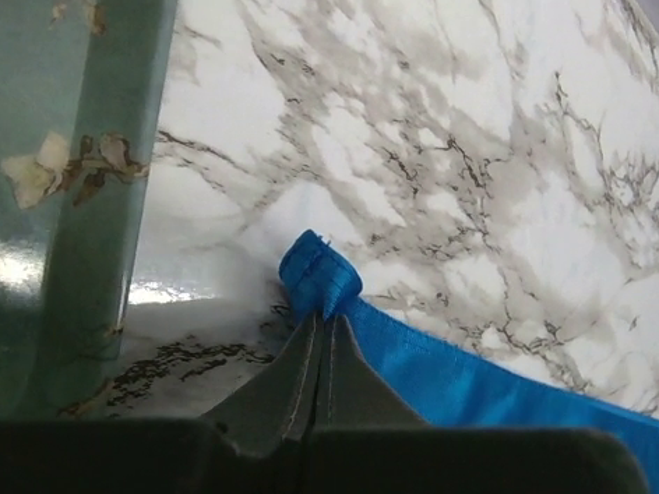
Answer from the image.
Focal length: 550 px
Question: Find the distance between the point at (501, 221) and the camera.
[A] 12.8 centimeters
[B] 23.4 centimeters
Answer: [B]

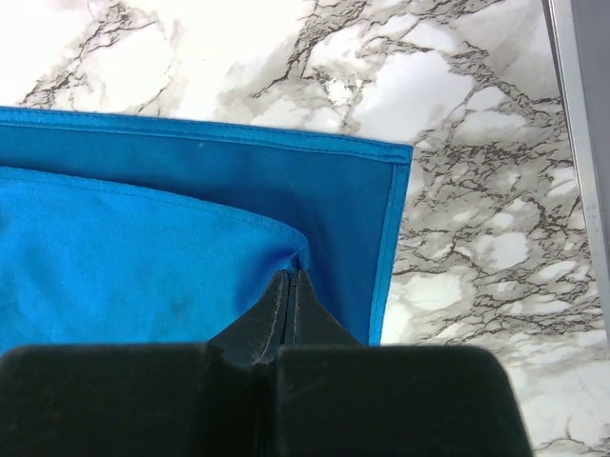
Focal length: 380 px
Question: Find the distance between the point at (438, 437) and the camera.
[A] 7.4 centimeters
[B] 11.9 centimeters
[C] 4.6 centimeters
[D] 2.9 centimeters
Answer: [D]

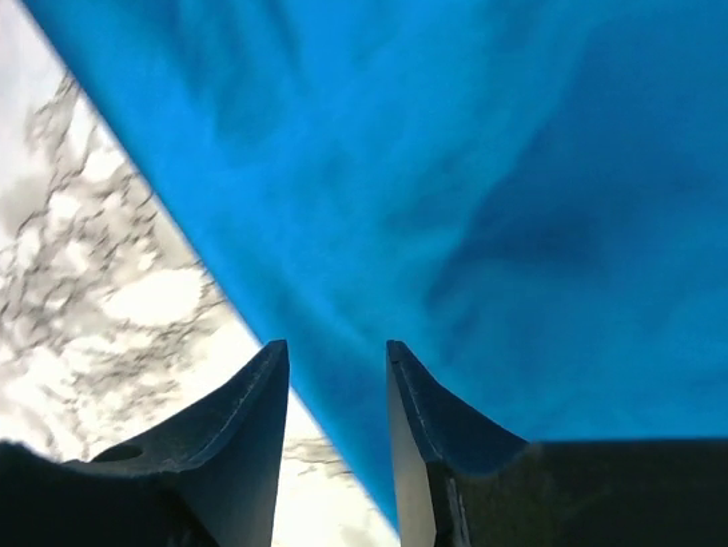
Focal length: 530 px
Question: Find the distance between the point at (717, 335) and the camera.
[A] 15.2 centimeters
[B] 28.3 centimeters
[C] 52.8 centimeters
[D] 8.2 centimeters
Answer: [A]

